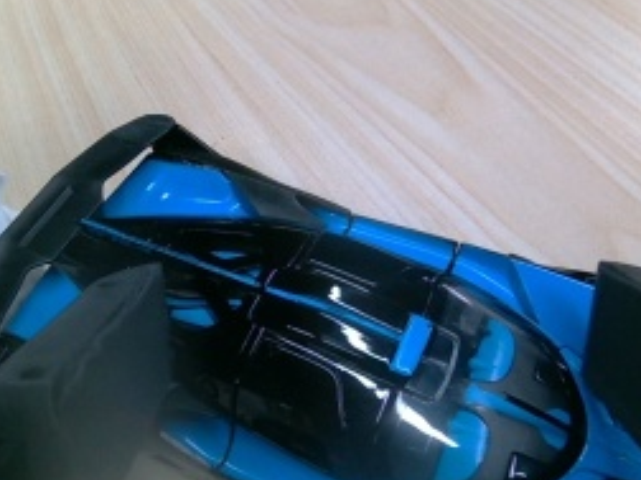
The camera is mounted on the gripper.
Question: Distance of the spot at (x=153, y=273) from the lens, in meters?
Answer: Approximately 0.082 meters

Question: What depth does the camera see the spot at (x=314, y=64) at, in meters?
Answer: Approximately 0.197 meters

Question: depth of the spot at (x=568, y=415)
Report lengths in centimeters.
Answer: Approximately 9.1 centimeters

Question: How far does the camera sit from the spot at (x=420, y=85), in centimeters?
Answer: Approximately 18.6 centimeters

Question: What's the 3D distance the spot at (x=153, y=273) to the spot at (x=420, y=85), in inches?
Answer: Approximately 5.2 inches

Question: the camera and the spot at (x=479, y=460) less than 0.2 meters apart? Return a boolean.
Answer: True

